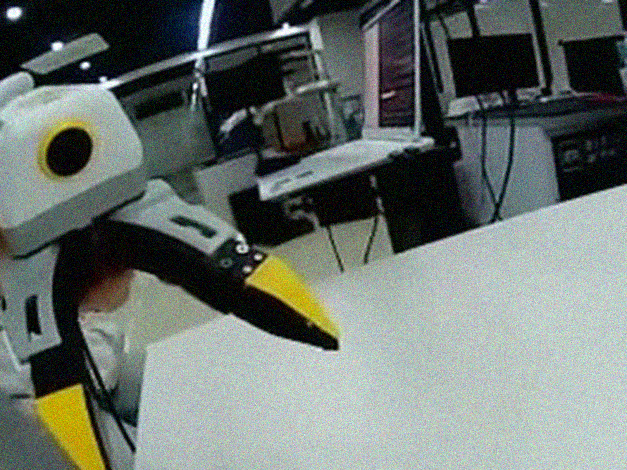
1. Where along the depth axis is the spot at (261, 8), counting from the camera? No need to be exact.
4.49 m.
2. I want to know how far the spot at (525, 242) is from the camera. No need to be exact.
0.55 m.
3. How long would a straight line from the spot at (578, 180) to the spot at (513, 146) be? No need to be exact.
0.32 m.
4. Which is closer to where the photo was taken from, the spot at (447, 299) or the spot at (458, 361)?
The spot at (458, 361).
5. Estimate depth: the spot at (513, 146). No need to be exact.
2.06 m.
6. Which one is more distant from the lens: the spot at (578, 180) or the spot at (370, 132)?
The spot at (578, 180).
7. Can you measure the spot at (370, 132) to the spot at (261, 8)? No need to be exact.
4.14 m.
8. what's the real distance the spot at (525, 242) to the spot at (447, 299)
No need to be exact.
0.16 m.
